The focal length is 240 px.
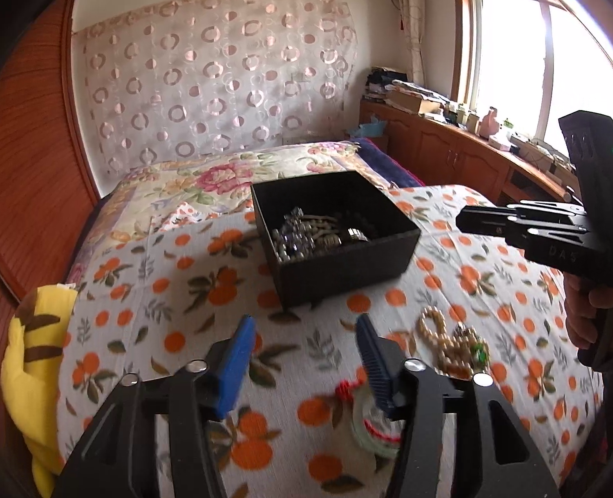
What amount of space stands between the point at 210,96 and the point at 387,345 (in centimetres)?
203.4

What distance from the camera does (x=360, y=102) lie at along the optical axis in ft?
6.278

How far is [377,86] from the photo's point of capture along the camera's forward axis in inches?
67.29

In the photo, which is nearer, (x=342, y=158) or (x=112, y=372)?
(x=112, y=372)

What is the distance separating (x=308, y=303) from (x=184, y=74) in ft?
6.525

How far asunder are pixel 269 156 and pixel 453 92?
5.191 ft

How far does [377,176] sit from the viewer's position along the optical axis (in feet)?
3.441

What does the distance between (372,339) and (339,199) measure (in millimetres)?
215

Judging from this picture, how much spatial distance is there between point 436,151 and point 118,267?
1.702 meters

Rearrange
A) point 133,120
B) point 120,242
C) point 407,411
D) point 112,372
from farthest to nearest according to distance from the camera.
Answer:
point 133,120, point 120,242, point 112,372, point 407,411

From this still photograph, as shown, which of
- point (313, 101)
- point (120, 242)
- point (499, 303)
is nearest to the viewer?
point (499, 303)

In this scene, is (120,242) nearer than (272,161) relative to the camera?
Yes

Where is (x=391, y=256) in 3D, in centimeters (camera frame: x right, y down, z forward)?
(7.2, 0.6, 19.6)

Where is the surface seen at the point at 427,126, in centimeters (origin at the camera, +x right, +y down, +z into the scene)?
(82.3, -84.0, 133.7)

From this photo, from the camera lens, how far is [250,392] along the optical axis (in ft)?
0.471

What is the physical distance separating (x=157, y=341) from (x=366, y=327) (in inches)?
6.85

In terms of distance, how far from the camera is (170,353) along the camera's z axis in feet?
0.526

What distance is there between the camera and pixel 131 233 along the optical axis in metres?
0.653

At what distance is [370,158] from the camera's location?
3.952 feet

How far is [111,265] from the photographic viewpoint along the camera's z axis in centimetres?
23.2

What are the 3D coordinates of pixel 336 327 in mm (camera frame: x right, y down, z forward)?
(24, 63, 186)

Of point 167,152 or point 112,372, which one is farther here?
point 167,152

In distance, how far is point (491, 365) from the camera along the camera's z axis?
0.478 ft
